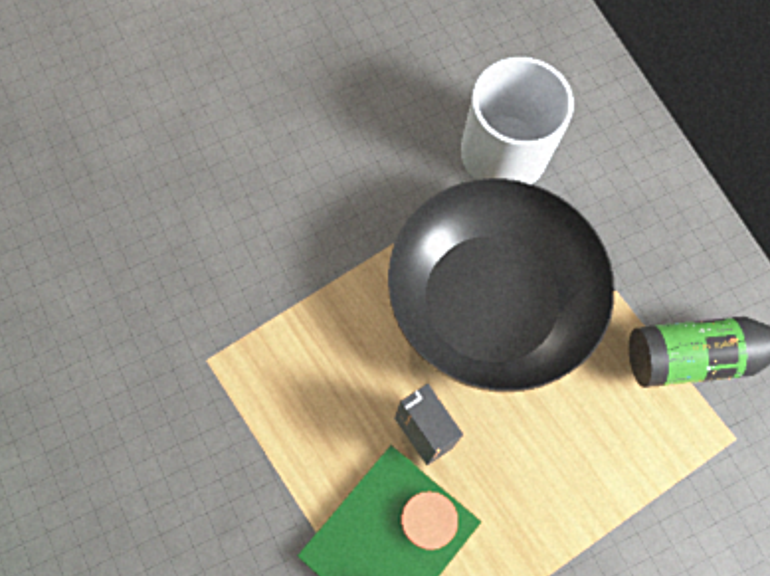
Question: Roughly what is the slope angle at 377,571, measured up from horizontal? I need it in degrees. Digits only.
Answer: 0

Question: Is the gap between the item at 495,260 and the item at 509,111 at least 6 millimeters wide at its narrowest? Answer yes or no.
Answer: yes

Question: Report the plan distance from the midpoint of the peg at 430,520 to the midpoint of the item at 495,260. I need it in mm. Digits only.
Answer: 209

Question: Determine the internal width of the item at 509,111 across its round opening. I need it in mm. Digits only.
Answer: 80

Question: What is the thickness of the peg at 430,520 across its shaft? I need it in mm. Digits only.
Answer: 45

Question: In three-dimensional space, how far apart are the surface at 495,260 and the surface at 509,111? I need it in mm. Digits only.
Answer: 155

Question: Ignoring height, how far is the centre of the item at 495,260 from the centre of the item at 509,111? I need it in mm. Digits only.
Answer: 154

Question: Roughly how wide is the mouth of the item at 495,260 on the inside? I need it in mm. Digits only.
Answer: 192

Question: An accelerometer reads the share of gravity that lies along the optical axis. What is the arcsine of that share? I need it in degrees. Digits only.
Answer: 70

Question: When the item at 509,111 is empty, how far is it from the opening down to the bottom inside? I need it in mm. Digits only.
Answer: 93

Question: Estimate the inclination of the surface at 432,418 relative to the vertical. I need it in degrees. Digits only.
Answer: 90

